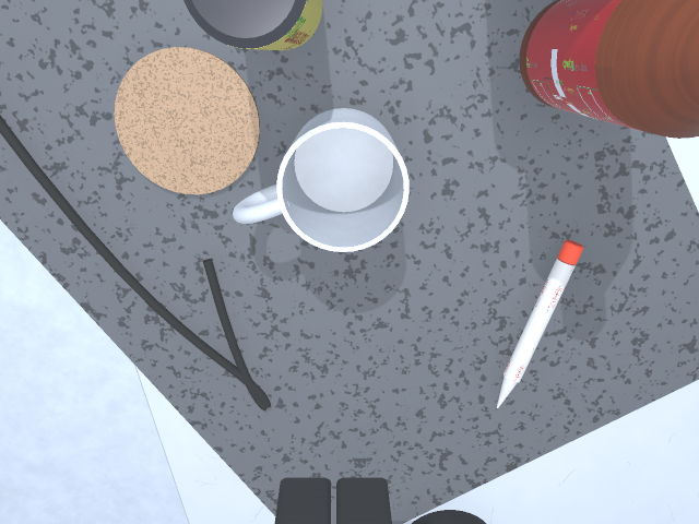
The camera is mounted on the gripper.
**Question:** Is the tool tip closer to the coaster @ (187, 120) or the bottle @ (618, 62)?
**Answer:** The bottle is nearest.

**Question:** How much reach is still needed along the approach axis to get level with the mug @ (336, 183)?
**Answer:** Approximately 293 millimeters.

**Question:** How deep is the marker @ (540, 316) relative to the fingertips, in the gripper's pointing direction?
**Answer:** About 281 millimeters, forward only.

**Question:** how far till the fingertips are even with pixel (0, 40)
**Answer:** I'd say 302 millimeters.

